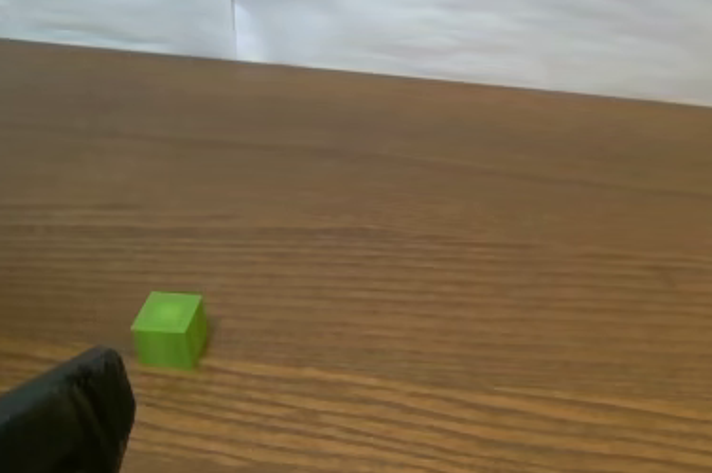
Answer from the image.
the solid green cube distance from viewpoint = 29.9cm
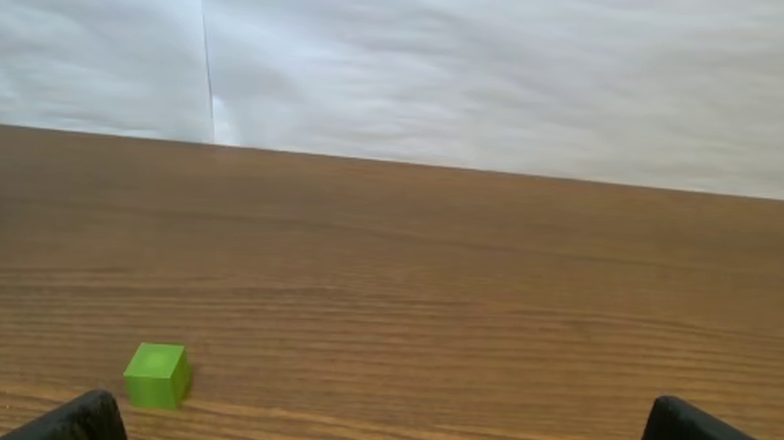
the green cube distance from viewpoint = 29.7cm
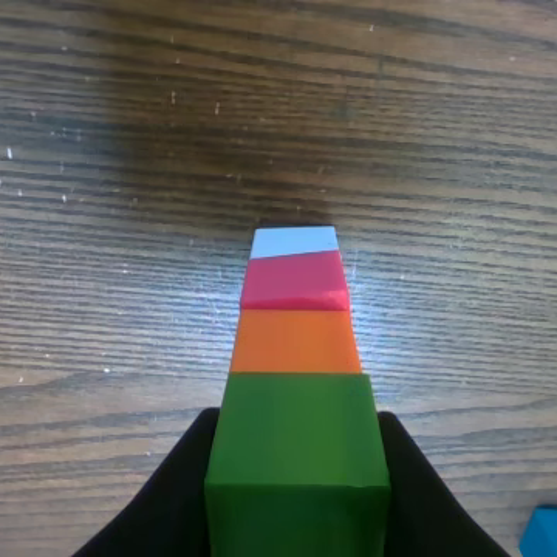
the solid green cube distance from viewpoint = 7.4cm
